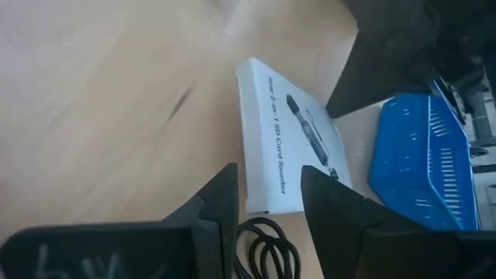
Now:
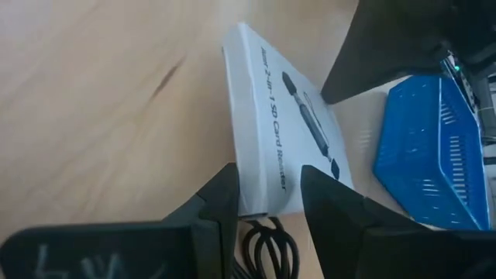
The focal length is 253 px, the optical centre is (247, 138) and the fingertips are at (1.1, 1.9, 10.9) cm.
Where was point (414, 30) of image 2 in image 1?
[403, 63]
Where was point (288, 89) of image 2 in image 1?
[291, 109]
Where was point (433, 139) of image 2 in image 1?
[423, 152]
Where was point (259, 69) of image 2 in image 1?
[265, 95]
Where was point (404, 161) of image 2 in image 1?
[397, 173]
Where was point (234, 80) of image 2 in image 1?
[246, 108]
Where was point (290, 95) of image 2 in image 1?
[293, 114]
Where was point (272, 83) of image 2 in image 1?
[277, 106]
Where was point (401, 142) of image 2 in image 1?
[394, 155]
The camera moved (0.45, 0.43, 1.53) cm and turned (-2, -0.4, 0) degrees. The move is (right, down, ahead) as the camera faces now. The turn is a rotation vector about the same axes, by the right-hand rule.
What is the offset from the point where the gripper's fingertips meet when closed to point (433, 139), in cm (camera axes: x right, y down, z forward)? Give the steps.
In image 1: (423, 152)
Lens distortion: small
Without the rotation = (423, 152) rotated by (2, 0.4, 0) degrees = (425, 143)
Parallax in x = 425 − 433 = -8 px, too small to triangulate
Estimated depth ≈ 19.6 cm
Right of the camera ≈ 14.7 cm
Down from the camera ≈ 0.1 cm
Offset = (right, down, depth) − fingertips = (14.7, 0.1, 19.6) − (1.1, 1.9, 10.9) = (13.6, -1.8, 8.7) cm
Would the fingertips close on that exact spot? no
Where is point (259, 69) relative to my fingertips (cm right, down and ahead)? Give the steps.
In image 1: (265, 95)
Lens distortion: small
Without the rotation = (265, 95) rotated by (2, 0.4, 0) degrees = (267, 86)
Parallax in y = 86 − 69 = 17 px
Pixels from centre = 86 − 138 = -52 px
Depth = (focal length × move down − pixels from centre × move ahead) ÷ parallax = (253 × 0.43 − (-52) × 1.53) ÷ 17 = (108.79 − (-79.56)) ÷ 17 = 188.35 ÷ 17 = 11.1 cm
Right of the camera = (x − centre x) × depth ÷ focal length = (259 − 247) × 11.1 ÷ 253 = 0.5 cm
Down from the camera = (y − centre y) × depth ÷ focal length = (69 − 138) × 11.1 ÷ 253 = -3.0 cm
Offset = (right, down, depth) − fingertips = (0.5, -3.0, 11.1) − (1.1, 1.9, 10.9) = (-0.6, -4.9, 0.2) cm
Would the fingertips close on that exact spot? no
